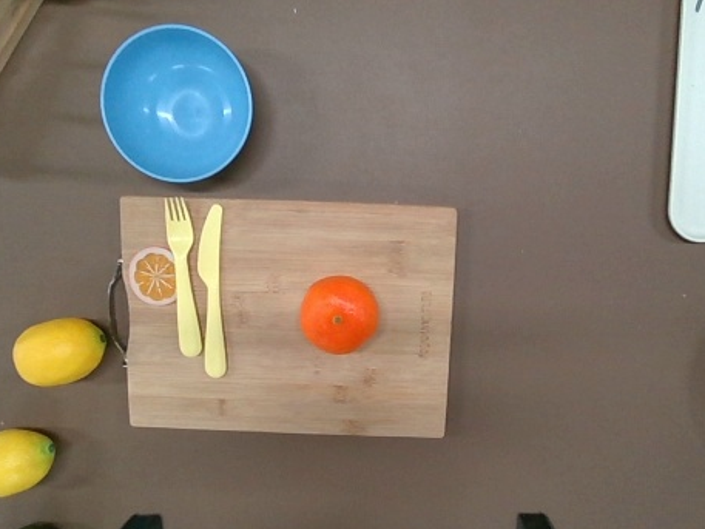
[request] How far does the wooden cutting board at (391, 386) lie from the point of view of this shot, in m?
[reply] Approx. 0.608m.
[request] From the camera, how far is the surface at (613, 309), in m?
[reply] Approx. 0.599m.
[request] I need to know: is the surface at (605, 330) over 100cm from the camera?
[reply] No.
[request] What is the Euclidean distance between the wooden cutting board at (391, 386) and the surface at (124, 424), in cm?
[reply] Approx. 28.9cm.
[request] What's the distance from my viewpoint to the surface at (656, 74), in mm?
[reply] Approx. 571mm.
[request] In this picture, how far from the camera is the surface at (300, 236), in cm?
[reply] Approx. 59.4cm.
